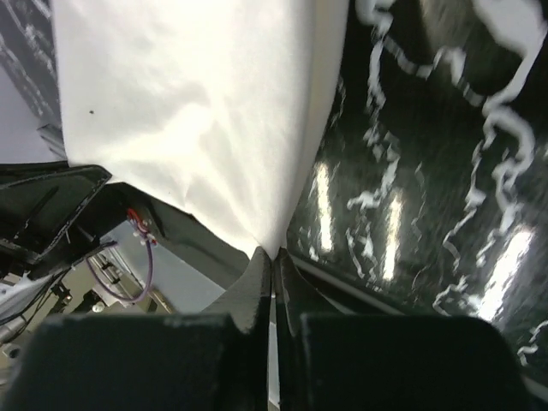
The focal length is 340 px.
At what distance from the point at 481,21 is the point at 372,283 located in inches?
6.70

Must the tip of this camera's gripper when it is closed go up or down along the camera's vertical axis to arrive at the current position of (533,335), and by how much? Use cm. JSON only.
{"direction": "down", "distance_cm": 4.5}

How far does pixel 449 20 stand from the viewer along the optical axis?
0.11m

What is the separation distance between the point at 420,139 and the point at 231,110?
0.10m

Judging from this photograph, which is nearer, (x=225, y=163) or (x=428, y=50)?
(x=428, y=50)

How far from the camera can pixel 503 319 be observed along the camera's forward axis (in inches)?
6.94

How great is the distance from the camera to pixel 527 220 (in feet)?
0.45

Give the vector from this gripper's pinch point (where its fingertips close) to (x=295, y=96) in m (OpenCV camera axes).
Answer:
(0.010, -0.069, -0.002)

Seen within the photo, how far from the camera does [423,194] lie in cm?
16.3

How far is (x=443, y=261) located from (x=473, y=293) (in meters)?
0.02

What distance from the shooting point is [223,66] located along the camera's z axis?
0.17 metres

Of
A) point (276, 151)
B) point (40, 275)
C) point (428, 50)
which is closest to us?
point (428, 50)

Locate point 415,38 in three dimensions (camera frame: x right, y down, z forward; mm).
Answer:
(52, -64, 124)

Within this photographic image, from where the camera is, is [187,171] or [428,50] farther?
[187,171]

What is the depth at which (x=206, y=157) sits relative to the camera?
20.2cm

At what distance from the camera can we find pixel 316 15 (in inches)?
5.24

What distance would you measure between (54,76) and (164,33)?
311 millimetres

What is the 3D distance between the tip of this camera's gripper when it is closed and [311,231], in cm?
10.0

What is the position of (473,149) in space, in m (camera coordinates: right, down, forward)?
(0.079, -0.024, 0.134)

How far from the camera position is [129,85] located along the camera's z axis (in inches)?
8.83

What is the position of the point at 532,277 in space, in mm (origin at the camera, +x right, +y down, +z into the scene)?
(116, 31, 151)

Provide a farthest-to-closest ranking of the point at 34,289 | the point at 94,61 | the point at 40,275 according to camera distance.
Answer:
the point at 34,289
the point at 40,275
the point at 94,61

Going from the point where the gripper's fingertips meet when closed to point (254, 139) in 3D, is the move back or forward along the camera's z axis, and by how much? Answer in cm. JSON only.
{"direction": "forward", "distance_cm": 2.6}

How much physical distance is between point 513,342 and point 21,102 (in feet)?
2.61

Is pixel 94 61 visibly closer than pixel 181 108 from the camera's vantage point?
No

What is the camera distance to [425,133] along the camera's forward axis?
14.3 centimetres

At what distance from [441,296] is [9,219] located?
0.949 feet
